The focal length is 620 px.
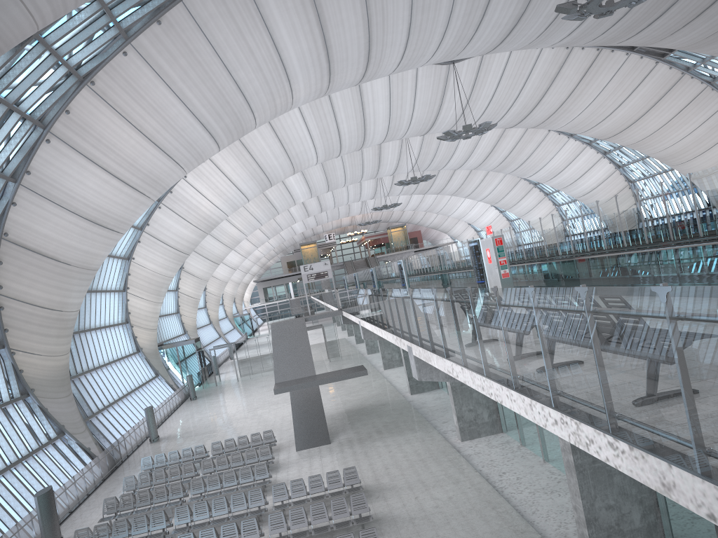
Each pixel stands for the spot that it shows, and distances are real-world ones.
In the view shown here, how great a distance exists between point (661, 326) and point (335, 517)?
1402 cm

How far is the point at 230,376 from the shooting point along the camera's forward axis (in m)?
55.1

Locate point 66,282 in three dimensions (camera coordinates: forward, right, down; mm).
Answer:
(27262, -12804, 599)

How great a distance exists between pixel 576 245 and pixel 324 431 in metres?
13.4

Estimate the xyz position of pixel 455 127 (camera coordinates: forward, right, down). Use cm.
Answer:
(5046, 782, -1152)

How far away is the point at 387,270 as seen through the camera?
182ft

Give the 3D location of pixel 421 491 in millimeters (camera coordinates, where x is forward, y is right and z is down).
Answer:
(17942, 1791, 6424)

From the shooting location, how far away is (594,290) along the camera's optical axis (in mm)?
4174

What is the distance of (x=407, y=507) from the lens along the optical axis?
16935mm

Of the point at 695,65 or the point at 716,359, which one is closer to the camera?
the point at 716,359

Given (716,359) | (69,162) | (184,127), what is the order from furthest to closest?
1. (184,127)
2. (69,162)
3. (716,359)

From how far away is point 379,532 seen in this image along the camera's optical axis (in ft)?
51.4

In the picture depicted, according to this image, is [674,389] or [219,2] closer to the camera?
[674,389]

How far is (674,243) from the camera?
42.8 feet

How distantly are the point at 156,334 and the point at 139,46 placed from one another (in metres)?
29.3

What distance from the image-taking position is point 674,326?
132 inches

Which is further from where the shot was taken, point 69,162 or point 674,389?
point 69,162

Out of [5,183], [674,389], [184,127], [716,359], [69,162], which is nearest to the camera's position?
[716,359]

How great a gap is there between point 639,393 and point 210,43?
23098 millimetres

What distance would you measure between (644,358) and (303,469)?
20.2 m

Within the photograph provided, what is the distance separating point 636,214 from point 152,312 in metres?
38.4

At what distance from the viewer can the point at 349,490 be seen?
1803 centimetres

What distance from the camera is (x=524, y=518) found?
15081 millimetres
